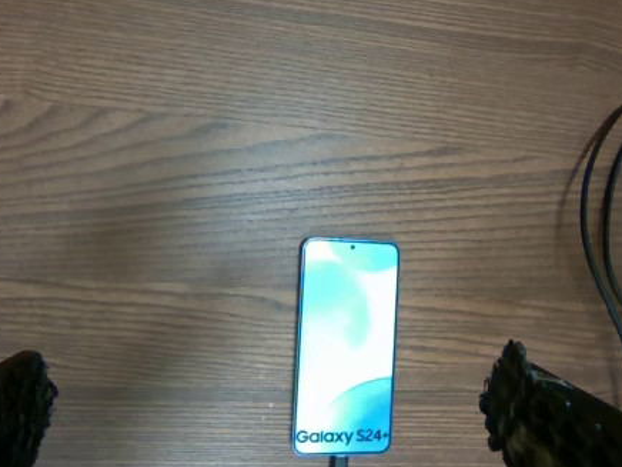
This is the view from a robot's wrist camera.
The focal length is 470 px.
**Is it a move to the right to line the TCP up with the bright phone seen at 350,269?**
yes

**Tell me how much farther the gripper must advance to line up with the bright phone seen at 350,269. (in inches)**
8.7 inches

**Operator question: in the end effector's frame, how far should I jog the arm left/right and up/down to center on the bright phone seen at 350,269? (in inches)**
right 2.2 inches; down 4.5 inches

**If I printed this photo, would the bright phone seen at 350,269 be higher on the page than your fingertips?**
yes

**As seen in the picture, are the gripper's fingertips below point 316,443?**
no

